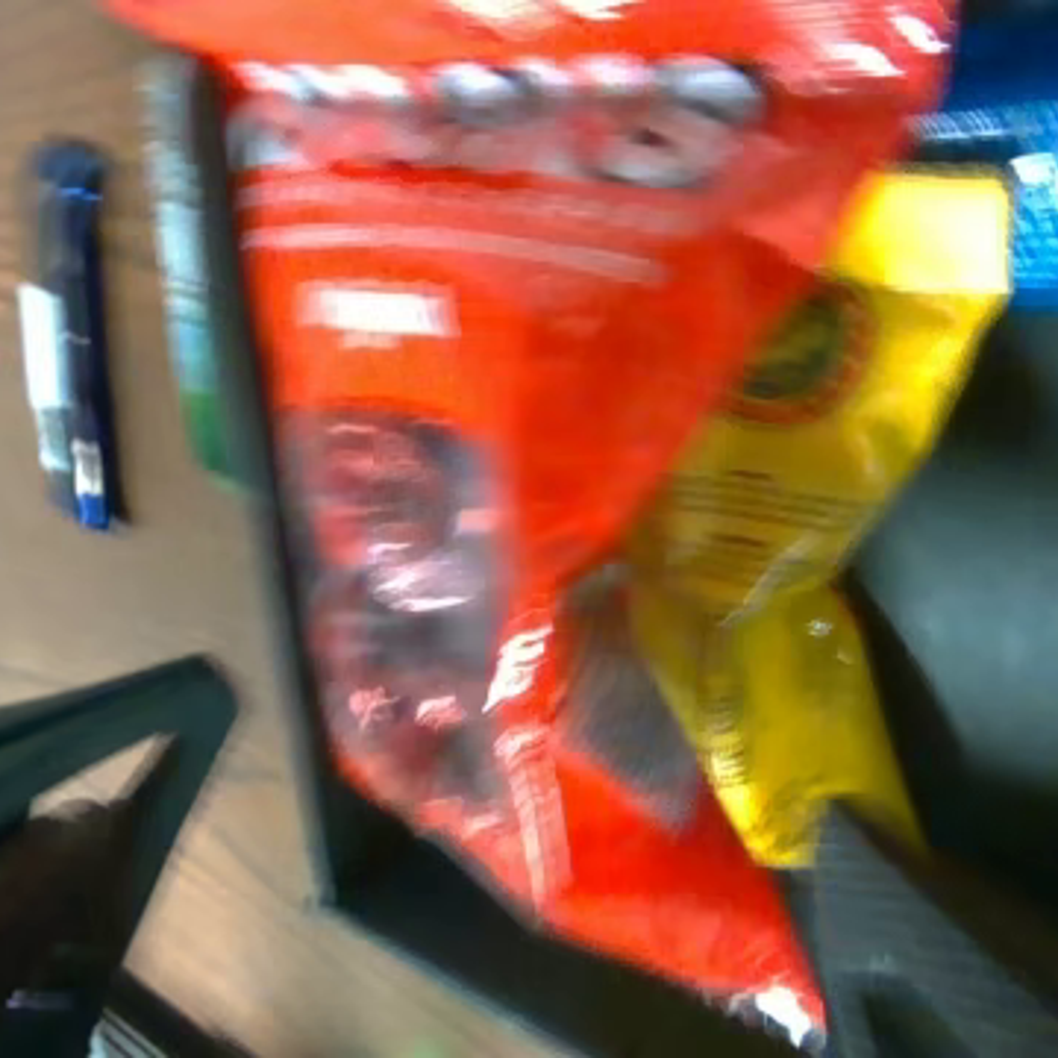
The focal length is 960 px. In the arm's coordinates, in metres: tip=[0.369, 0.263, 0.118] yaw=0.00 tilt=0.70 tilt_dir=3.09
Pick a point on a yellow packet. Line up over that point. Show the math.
Yellow packet: pixel (818, 439)
Spot straight below the gripper: (797, 583)
Gap right in the image ≈ -0.001 m
Gap up in the image ≈ 0.024 m
Image right, in the arm's axes = (cos(yaw), sin(yaw)) = (cos(0.00), sin(0.00)) = (1.000, 0.000)
Image up, in the arm's axes = (-sin(yaw), cos(yaw)) = (0.000, 1.000)
Move = gap right * image right + gap up * image up = -0.001 * (1.000, 0.000) + 0.024 * (0.000, 1.000) = (-0.001, 0.024) m
Target = tip + move = (0.369, 0.263) + (-0.001, 0.024) = (0.368, 0.287) m
Distance to move = sqrt((-0.001)^2 + 0.024^2) = 0.024 m
Already lined up (within 0.02 m)? 0.024 >= 0.02, so no
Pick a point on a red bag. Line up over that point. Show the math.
Red bag: pixel (551, 174)
Spot straight below the gripper: (797, 583)
Gap right in the image ≈ -0.028 m
Gap up in the image ≈ 0.062 m
Image right, in the arm's axes = (cos(yaw), sin(yaw)) = (cos(0.00), sin(0.00)) = (1.000, 0.000)
Image up, in the arm's axes = (-sin(yaw), cos(yaw)) = (0.000, 1.000)
Move = gap right * image right + gap up * image up = -0.028 * (1.000, 0.000) + 0.062 * (0.000, 1.000) = (-0.028, 0.062) m
Target = tip + move = (0.369, 0.263) + (-0.028, 0.062) = (0.341, 0.325) m
Distance to move = sqrt((-0.028)^2 + 0.062^2) = 0.068 m
Already lined up (within 0.02 m)? 0.068 >= 0.02, so no
